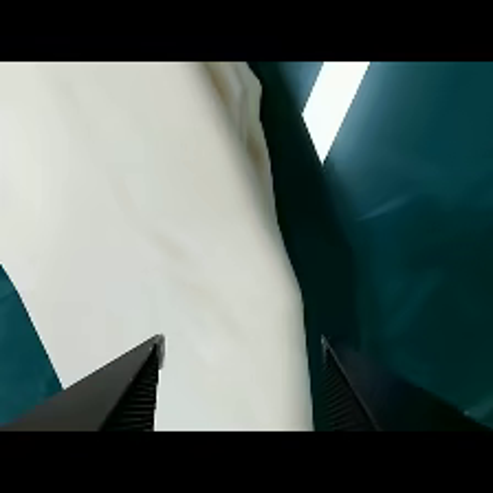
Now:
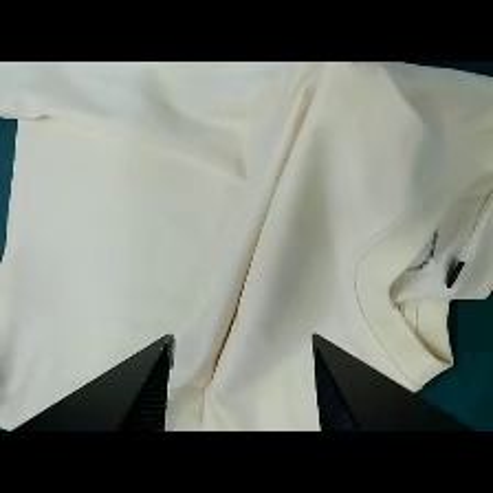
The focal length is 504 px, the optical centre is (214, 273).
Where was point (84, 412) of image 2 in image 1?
on the gripper
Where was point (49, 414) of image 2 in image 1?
on the gripper
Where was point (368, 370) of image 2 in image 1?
on the gripper
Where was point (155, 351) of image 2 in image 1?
on the gripper
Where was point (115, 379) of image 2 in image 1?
on the gripper
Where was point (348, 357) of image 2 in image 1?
on the gripper
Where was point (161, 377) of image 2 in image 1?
on the gripper
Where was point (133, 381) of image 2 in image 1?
on the gripper
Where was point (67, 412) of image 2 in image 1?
on the gripper
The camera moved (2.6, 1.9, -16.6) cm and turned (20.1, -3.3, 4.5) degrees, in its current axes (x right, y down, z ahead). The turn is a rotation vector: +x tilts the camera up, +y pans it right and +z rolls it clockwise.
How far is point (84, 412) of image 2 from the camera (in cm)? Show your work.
Match in image 1: it moves with the camera, so can't triangulate
Estimated depth ≈ 10.9 cm
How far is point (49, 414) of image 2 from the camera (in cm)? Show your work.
Match in image 1: it moves with the camera, so can't triangulate
Estimated depth ≈ 10.8 cm
